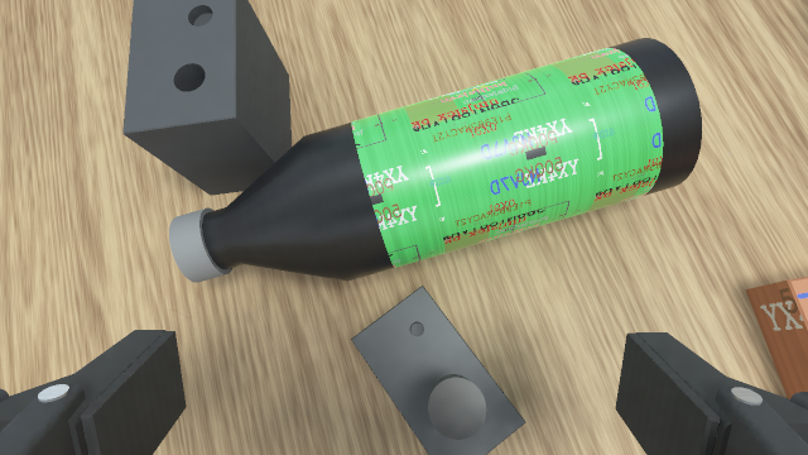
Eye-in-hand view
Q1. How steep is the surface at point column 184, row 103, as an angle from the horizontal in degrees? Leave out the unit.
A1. 0

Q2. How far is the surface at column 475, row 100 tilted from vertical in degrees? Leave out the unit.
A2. 62

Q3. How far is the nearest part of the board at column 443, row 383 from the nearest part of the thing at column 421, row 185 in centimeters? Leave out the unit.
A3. 1.3

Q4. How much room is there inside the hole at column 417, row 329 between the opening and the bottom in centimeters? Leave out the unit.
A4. 0.5

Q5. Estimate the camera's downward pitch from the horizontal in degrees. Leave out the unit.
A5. 73

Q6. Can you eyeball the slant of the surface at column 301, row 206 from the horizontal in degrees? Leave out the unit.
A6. 29

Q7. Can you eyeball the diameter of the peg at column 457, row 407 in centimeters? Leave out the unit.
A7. 2.0

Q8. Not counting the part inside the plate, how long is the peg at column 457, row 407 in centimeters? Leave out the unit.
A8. 3.6

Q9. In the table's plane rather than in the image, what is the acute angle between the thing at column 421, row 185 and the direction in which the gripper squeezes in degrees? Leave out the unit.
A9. 16

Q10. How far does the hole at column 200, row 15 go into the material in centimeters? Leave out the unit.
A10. 0.5

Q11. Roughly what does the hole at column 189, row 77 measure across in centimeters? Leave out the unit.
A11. 1.3

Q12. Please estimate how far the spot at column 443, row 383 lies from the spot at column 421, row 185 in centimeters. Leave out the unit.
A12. 7.1

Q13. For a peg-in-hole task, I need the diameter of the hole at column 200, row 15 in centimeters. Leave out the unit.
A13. 1.0

